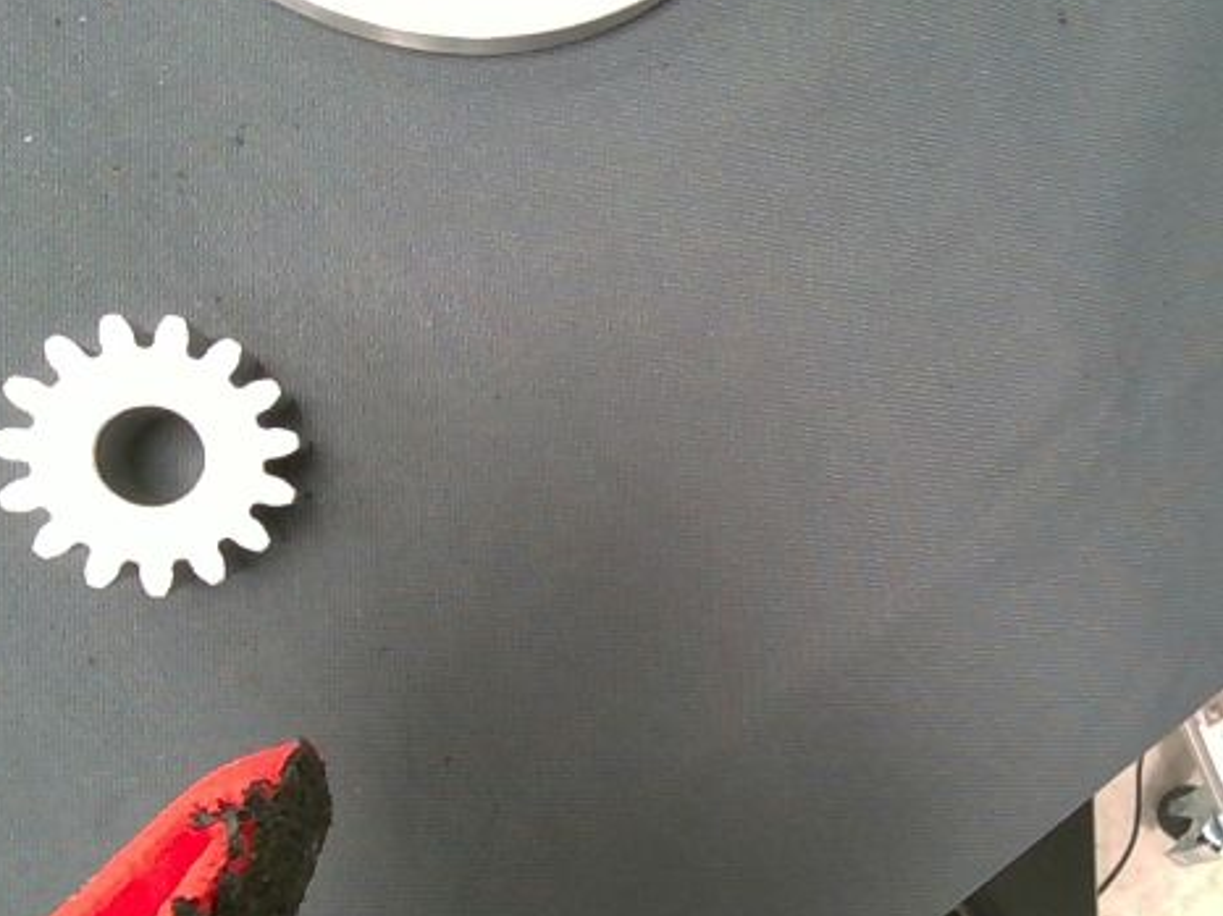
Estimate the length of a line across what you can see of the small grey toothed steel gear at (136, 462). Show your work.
Real size ~ 3.3 cm
Opposite edges: (86, 559), (193, 357)
Size in pixels = sqrt((193 - 86)**2 + (559 - 357)**2) = 229 px
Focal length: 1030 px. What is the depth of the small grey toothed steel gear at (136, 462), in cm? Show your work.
Distance = focal length * real size / size in pixels = 1030 * 3.3 / 229 = 14.8 cm
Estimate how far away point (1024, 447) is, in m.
0.221
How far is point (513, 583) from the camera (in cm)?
18.9
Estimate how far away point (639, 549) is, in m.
0.196
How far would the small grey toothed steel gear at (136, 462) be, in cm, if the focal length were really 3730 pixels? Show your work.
Distance = focal length * real size / size in pixels = 3730 * 3.3 / 229 = 53.8 cm
